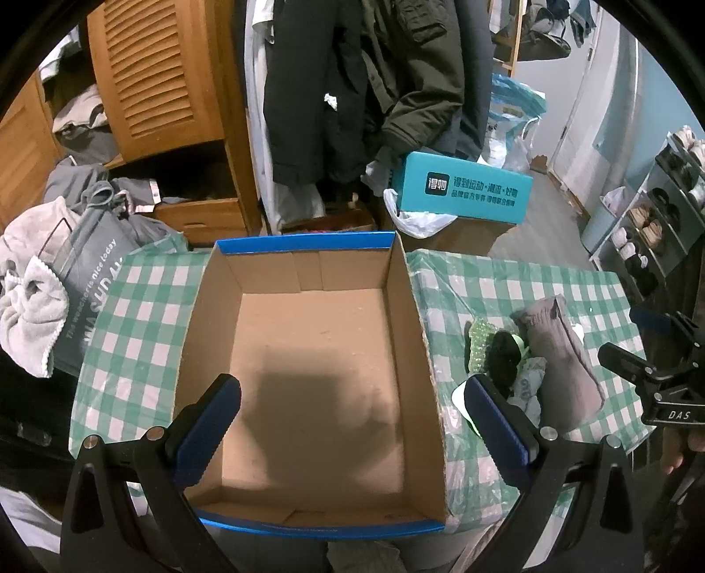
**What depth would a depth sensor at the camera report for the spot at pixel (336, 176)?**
Approximately 59.1 centimeters.

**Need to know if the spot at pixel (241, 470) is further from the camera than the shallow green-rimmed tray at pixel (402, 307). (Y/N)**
Shallow green-rimmed tray not found.

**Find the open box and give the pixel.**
(308, 352)

